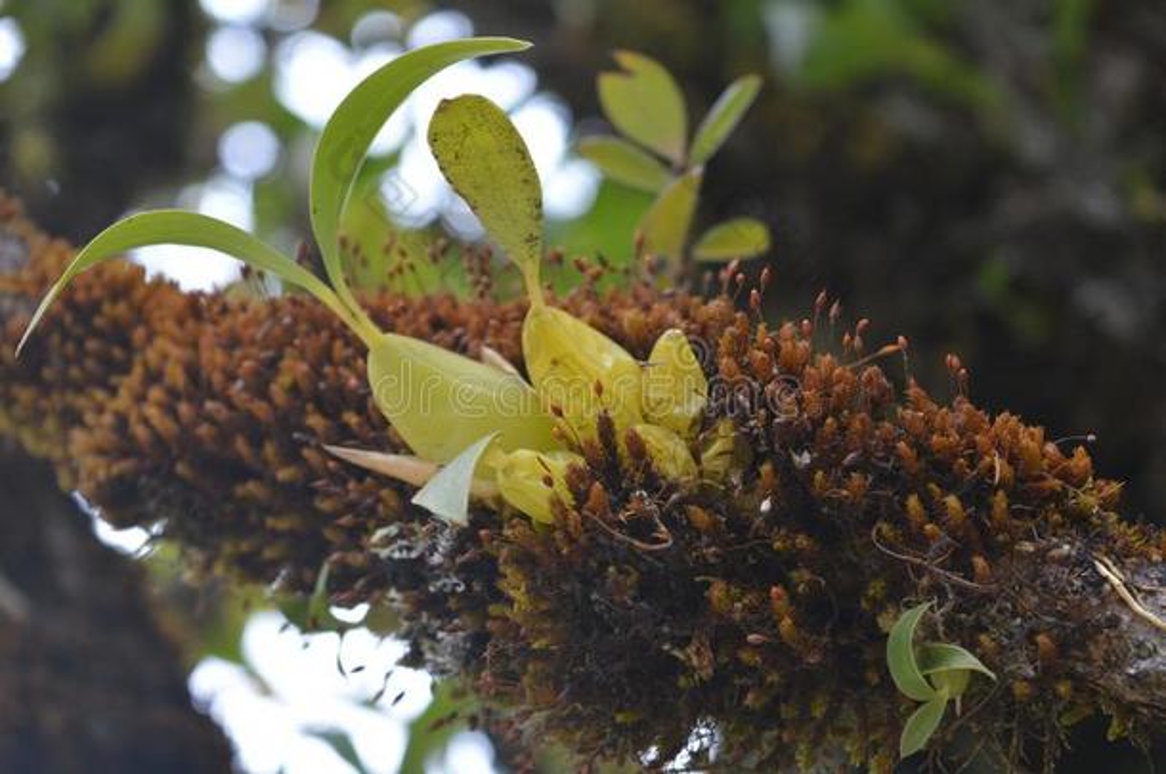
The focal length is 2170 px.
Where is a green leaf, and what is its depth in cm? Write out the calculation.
Position in the image: (194, 237)
Edges: (83, 249), (369, 333)
Size in the image = √((369 - 83)² + (333 - 249)²) = 298 px
True size ≈ 4.7 cm
Distance = focal length × true size / size in the image = 2170 × 4.7 / 298 = 34.2 cm
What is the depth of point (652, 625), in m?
0.344
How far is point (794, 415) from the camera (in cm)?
33.7
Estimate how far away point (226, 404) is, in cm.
40.2
